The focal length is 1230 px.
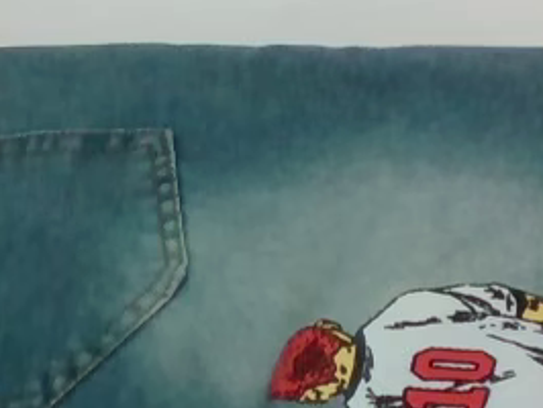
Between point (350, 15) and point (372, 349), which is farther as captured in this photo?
point (350, 15)

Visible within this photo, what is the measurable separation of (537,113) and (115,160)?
13.8 centimetres

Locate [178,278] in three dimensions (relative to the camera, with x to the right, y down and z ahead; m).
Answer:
(-0.028, 0.023, 0.380)

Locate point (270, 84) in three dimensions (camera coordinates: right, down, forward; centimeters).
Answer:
(-0.1, -4.0, 41.7)

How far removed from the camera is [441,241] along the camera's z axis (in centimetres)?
35.9

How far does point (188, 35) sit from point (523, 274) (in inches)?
6.96

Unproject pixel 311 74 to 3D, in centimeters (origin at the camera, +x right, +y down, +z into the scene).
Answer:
(1.3, -4.3, 41.4)

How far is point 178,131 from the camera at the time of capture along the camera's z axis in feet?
1.37

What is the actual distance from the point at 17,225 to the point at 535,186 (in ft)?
0.56

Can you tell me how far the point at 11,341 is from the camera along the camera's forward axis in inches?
15.17

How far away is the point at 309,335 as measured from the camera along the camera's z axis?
35.2 cm

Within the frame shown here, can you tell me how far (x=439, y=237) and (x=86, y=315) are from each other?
0.363 ft

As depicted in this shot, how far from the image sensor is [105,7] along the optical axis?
49.6 cm

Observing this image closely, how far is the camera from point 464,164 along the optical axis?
374 mm

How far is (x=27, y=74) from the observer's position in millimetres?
459

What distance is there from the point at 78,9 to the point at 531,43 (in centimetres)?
18.9

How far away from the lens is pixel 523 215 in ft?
1.17

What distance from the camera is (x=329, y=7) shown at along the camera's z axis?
0.45 meters

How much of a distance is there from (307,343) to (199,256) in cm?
5.2

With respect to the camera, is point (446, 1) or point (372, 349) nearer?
point (372, 349)
